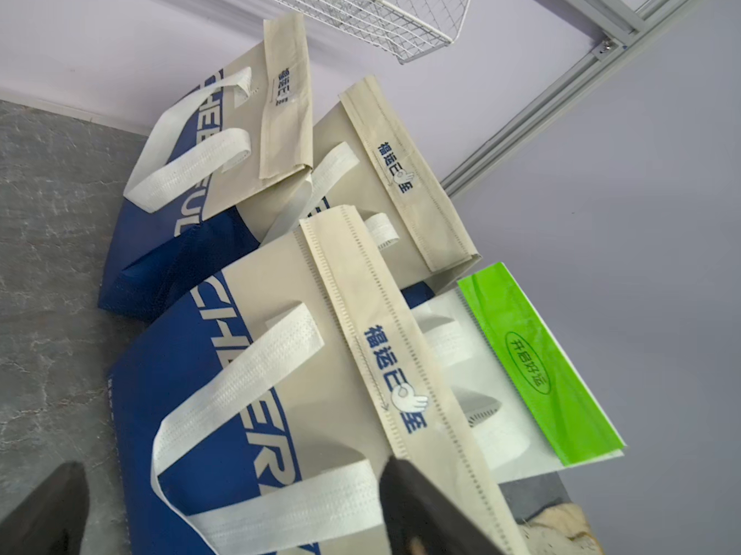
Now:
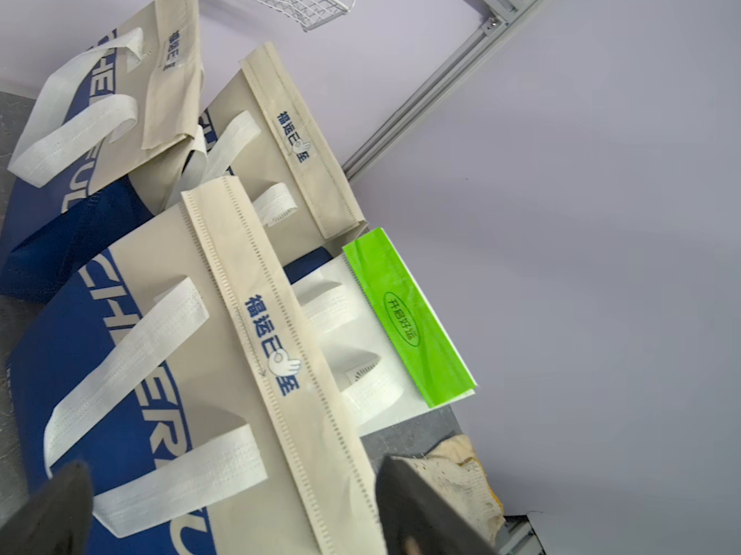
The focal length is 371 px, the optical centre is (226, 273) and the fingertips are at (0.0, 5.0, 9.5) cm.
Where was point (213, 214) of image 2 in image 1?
[331, 242]
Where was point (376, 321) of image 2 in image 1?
[496, 362]
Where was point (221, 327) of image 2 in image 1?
[337, 355]
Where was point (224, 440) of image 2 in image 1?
[342, 473]
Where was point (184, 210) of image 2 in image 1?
[301, 237]
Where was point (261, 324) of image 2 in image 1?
[382, 356]
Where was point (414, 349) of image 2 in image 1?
[543, 397]
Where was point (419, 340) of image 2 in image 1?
[550, 387]
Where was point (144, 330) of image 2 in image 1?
[257, 352]
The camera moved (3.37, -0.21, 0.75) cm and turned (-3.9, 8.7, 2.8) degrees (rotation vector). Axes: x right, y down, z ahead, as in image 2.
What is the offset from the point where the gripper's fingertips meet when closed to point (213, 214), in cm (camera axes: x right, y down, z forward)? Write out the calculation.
In image 1: (331, 242)
Lens distortion: small
Without the rotation = (331, 242) rotated by (3.9, -8.7, -2.8) degrees = (271, 214)
Disparity in x = 271 - 213 = 58 px
Pixels from centre = 271 - 226 = 45 px
Depth = (focal length * move right - pixels from centre * move ahead) / disparity = (371 * 3.37 - 45 * 0.75) / 58 = (1250.27 - 33.75) / 58 = 1216.52 / 58 = 21.0 cm
Right of the camera = (x - centre x) * depth / focal length = (213 - 226) * 21.0 / 371 = -0.7 cm
Down from the camera = (y - centre y) * depth / focal length = (214 - 273) * 21.0 / 371 = -3.3 cm
Offset = (right, down, depth) - fingertips = (-0.7, -3.3, 21.0) - (0.0, 5.0, 9.5) = (-0.7, -8.3, 11.5) cm
Between the fingers? no
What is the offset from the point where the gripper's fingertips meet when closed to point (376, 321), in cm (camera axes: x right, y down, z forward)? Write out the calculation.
In image 1: (496, 362)
Lens distortion: small
Without the rotation = (496, 362) rotated by (3.9, -8.7, -2.8) degrees = (418, 318)
Disparity in x = 418 - 376 = 42 px
Pixels from centre = 418 - 226 = 192 px
Depth = (focal length * move right - pixels from centre * move ahead) / disparity = (371 * 3.37 - 192 * 0.75) / 42 = (1250.27 - 144) / 42 = 1106.27 / 42 = 26.3 cm
Right of the camera: about 10.7 cm
Down from the camera: about 3.2 cm
Offset = (right, down, depth) - fingertips = (10.7, 3.2, 26.3) - (0.0, 5.0, 9.5) = (10.7, -1.8, 16.8) cm
Between the fingers? no
